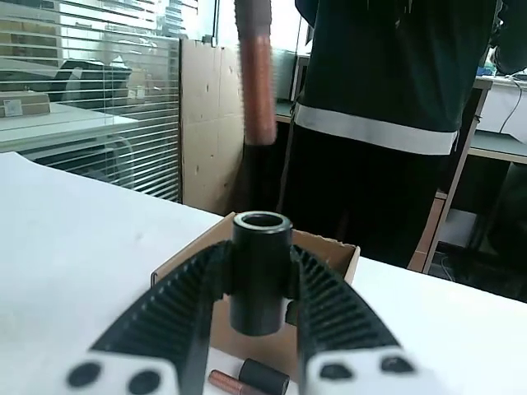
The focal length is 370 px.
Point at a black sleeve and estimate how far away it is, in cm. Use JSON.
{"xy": [261, 288], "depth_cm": 12.9}
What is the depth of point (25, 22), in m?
0.769
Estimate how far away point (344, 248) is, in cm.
40.4
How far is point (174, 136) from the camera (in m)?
1.197
